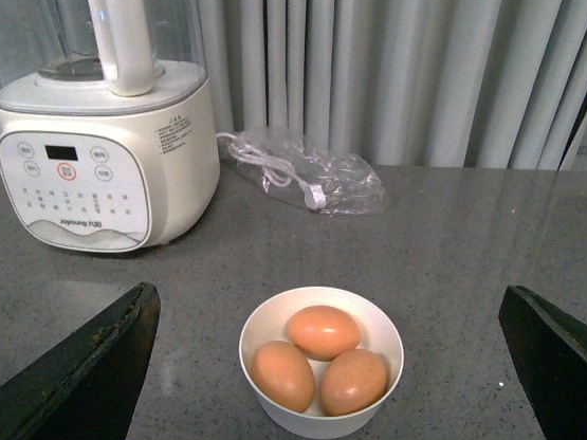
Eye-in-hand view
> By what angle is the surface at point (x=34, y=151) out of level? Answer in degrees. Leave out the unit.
89
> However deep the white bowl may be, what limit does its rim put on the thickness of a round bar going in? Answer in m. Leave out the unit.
0.11
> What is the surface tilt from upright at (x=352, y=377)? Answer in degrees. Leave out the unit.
82
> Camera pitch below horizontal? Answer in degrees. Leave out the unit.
33
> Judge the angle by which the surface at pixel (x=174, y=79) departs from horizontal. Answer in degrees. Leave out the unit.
9
